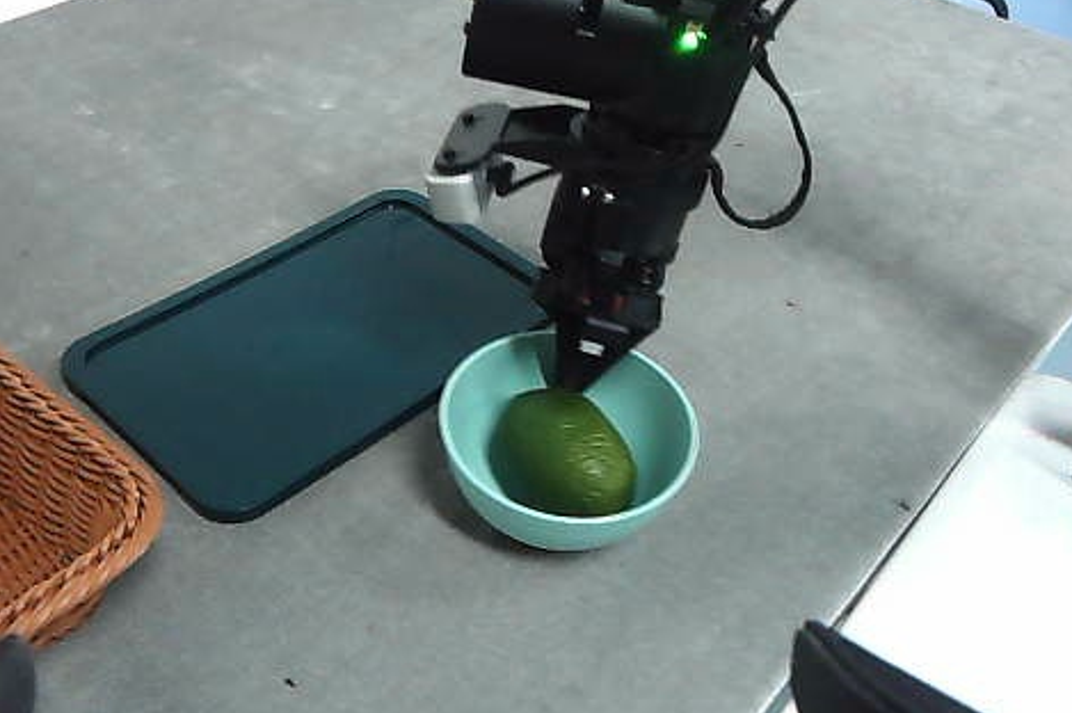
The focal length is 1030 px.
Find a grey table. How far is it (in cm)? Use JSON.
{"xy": [353, 659], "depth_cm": 45.6}
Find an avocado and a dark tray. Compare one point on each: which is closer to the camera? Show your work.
Avocado: pixel (563, 451), depth ≈ 48.4 cm
Dark tray: pixel (284, 343), depth ≈ 59.5 cm
Compare the depths: 48.4 < 59.5
Closer: avocado
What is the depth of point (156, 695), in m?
0.44
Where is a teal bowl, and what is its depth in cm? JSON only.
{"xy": [657, 494], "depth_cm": 48.2}
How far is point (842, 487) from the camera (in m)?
0.54
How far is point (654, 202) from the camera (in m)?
0.45
